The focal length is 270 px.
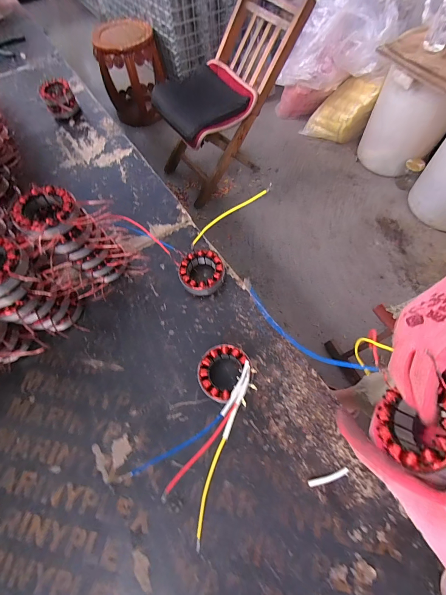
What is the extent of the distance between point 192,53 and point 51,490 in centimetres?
185.6

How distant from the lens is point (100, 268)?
1.648ft

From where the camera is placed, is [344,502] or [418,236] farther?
[418,236]

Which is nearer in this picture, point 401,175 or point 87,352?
point 87,352

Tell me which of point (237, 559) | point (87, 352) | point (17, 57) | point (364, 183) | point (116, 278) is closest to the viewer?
point (237, 559)

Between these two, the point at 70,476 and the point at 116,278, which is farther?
the point at 116,278

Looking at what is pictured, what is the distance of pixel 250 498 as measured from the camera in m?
0.386

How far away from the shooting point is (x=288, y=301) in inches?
44.18

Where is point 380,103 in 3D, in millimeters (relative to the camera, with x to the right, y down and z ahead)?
(633, -779, 1083)

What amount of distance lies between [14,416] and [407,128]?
1599 mm

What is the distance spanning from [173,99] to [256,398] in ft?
4.027

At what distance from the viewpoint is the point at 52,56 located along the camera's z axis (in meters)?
0.946

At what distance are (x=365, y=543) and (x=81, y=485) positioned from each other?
1.333 feet

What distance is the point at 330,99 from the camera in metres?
1.405

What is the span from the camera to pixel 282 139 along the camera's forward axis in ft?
4.993

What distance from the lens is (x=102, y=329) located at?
0.510m

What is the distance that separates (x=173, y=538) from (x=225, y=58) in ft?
6.055

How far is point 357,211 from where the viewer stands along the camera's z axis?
4.251 feet

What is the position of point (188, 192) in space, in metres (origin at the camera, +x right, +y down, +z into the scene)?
(-0.177, -0.543, 1.394)

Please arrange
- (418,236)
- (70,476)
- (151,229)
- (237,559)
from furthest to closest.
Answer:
(418,236)
(151,229)
(70,476)
(237,559)

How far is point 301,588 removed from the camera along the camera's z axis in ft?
1.124

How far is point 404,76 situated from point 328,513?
54.59 inches

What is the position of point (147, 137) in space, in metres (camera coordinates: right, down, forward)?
(-0.460, -0.974, 1.647)
